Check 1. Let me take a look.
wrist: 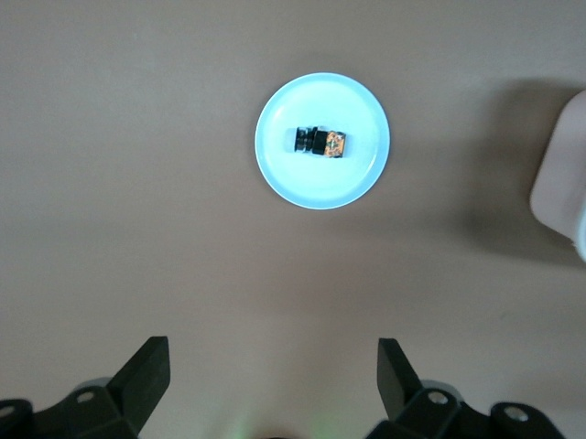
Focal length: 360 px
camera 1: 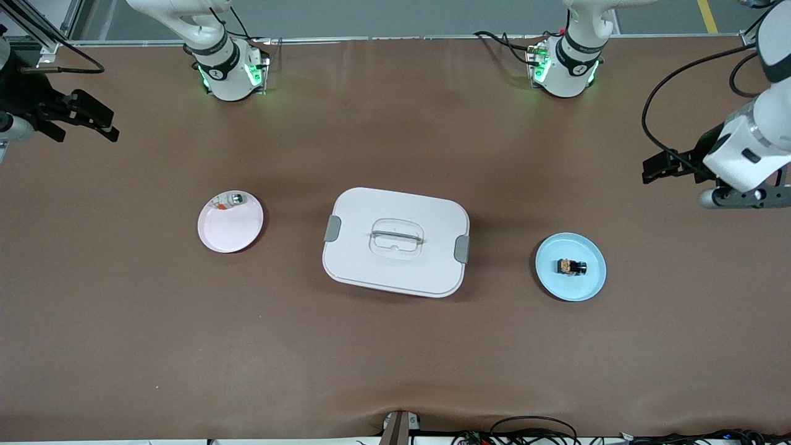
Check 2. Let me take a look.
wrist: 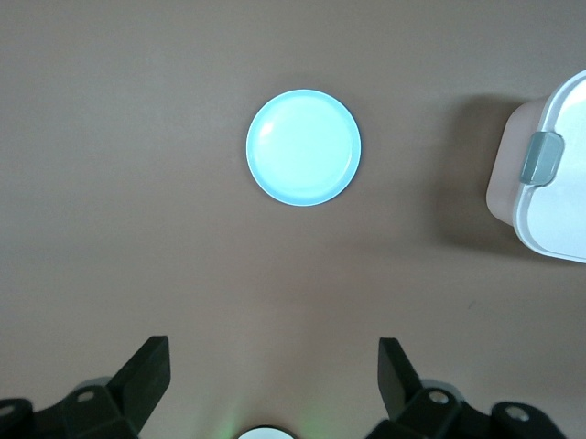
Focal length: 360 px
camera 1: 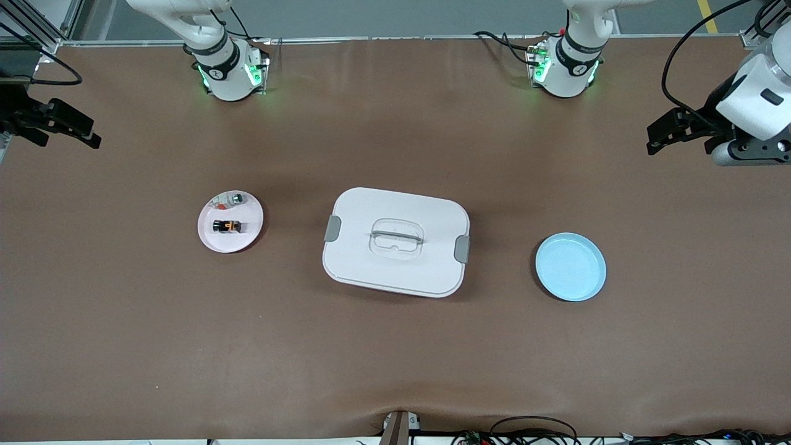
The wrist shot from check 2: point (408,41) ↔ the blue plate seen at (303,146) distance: 23.1 cm
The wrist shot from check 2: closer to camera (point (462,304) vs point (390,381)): point (390,381)
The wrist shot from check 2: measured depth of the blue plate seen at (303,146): 58.6 cm
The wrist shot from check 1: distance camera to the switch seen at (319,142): 48.0 cm
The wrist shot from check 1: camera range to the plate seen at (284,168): 51.7 cm
